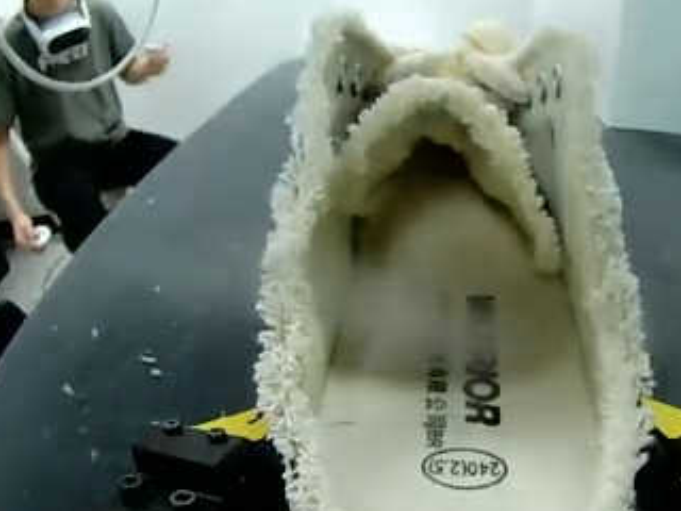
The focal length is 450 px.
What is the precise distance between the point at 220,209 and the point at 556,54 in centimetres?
19.8

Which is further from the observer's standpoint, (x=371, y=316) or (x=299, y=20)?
(x=299, y=20)

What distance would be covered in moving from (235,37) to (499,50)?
1580 millimetres

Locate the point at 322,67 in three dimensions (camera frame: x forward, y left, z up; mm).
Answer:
(100, 6, 44)

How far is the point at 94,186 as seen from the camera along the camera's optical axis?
1.064m

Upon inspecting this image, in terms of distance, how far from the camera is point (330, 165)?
0.098 m

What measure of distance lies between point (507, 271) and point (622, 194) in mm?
140

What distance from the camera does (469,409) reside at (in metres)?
0.097

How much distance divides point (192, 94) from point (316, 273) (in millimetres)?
1761

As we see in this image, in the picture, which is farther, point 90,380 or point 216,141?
point 216,141

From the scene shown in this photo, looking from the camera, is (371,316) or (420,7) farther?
(420,7)

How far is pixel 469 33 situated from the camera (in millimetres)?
170

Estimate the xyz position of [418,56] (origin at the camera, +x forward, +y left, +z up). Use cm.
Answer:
(16.4, -2.7, 7.9)

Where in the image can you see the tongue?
(426, 143)

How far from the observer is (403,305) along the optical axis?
130mm

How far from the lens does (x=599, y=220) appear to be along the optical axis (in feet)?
0.278

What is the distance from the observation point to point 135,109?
65.70 inches

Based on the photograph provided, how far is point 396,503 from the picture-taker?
0.075 m
